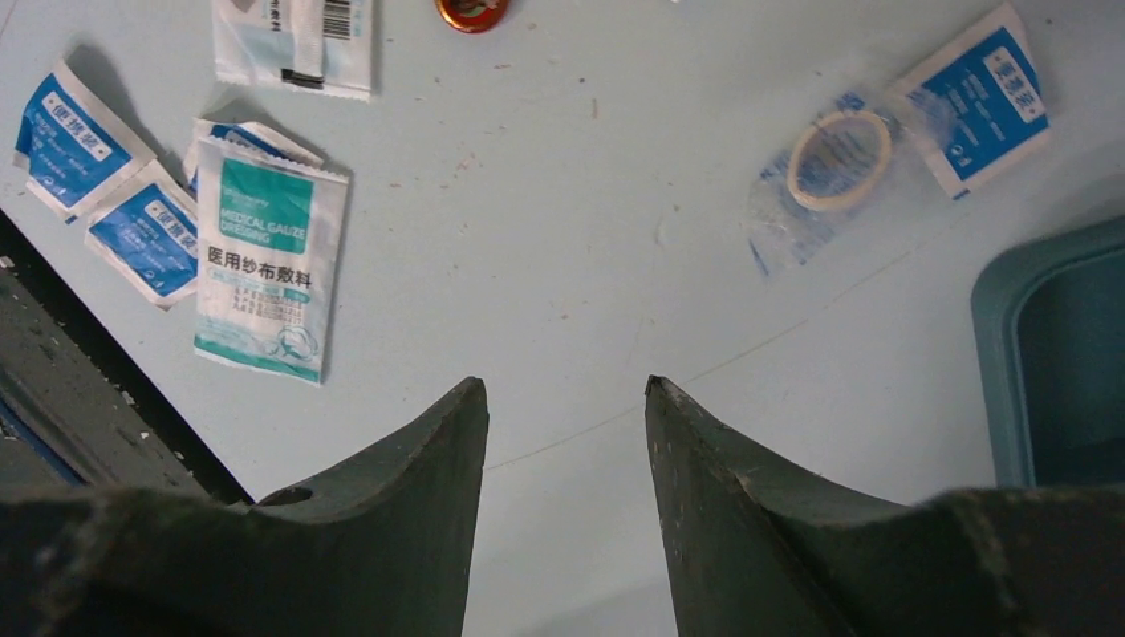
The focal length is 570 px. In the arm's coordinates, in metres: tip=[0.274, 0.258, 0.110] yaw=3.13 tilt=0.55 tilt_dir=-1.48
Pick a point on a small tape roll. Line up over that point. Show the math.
Small tape roll: pixel (821, 205)
Going straight down, the gripper lands at: (579, 286)
Offset right in the picture ≈ 0.087 m
Offset up in the picture ≈ 0.038 m
Picture right, in the arm's axes = (cos(yaw), sin(yaw)) = (cos(3.13), sin(3.13)) = (-1.000, 0.012)
Picture up, in the arm's axes = (-sin(yaw), cos(yaw)) = (-0.012, -1.000)
Move = offset right * picture right + offset up * picture up = 0.087 * (-1.000, 0.012) + 0.038 * (-0.012, -1.000) = (-0.087, -0.037) m
Goal = tip + move = (0.274, 0.258) + (-0.087, -0.037) = (0.187, 0.221) m
Distance to move = sqrt((-0.087)^2 + (-0.037)^2) = 0.095 m
Lined up before the move (within 0.02 m)? 0.095 >= 0.02, so no
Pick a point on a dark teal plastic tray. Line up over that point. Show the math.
Dark teal plastic tray: pixel (1044, 317)
Going straight down, the gripper lands at: (579, 286)
Offset right in the picture ≈ 0.190 m
Offset up in the picture ≈ -0.009 m
Picture right, in the arm's axes = (cos(yaw), sin(yaw)) = (cos(3.13), sin(3.13)) = (-1.000, 0.012)
Picture up, in the arm's axes = (-sin(yaw), cos(yaw)) = (-0.012, -1.000)
Move = offset right * picture right + offset up * picture up = 0.190 * (-1.000, 0.012) + (-0.009) * (-0.012, -1.000) = (-0.190, 0.011) m
Goal = tip + move = (0.274, 0.258) + (-0.190, 0.011) = (0.084, 0.269) m
Distance to move = sqrt((-0.190)^2 + 0.011^2) = 0.190 m
Lined up before the move (within 0.02 m)? 0.190 >= 0.02, so no
